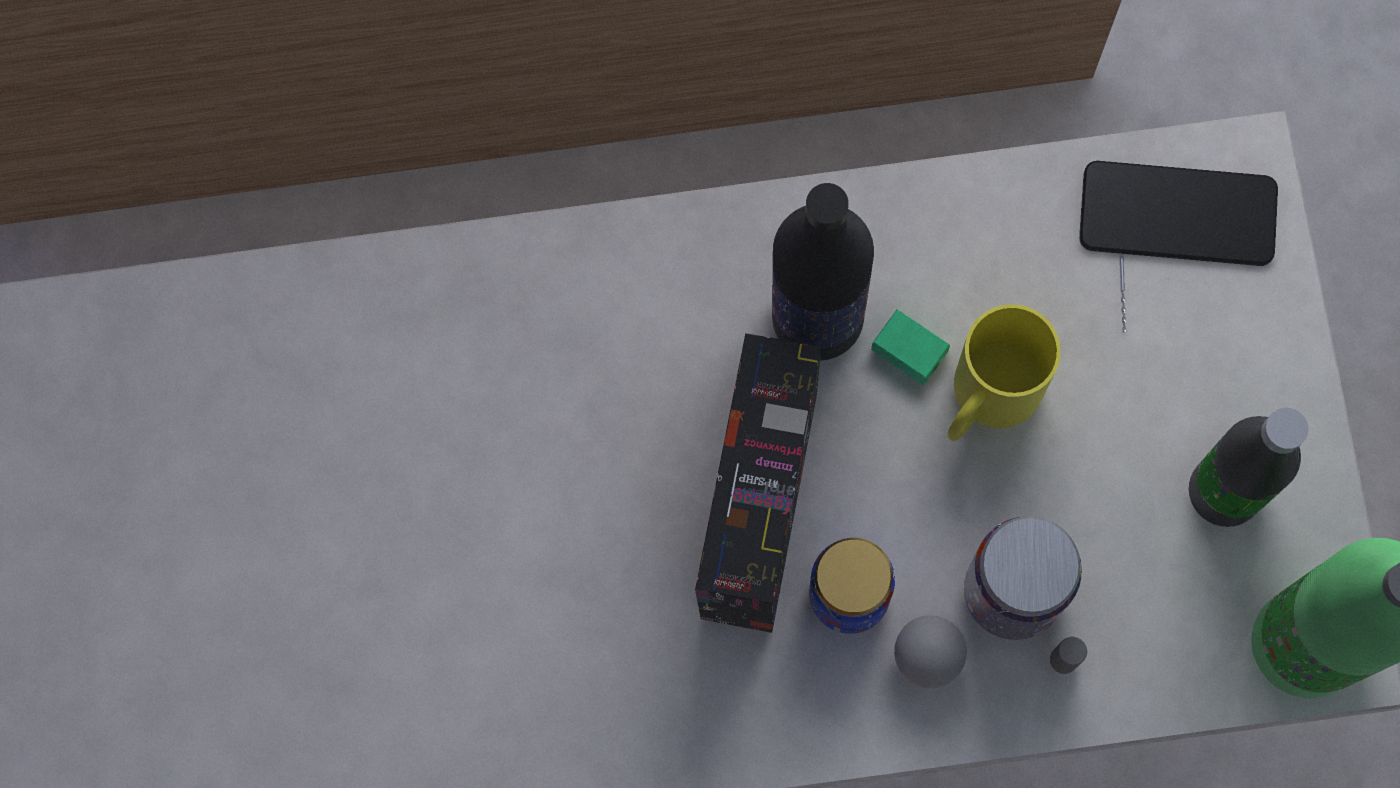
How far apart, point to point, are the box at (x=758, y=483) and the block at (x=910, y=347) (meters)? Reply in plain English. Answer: 0.23m
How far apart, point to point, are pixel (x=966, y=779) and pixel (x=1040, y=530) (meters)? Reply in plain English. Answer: 0.97m
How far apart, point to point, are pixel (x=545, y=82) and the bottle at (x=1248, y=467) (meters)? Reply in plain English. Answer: 1.15m
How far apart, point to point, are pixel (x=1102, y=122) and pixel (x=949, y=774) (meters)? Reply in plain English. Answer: 0.81m
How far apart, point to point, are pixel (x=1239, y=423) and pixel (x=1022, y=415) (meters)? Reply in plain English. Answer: 0.19m
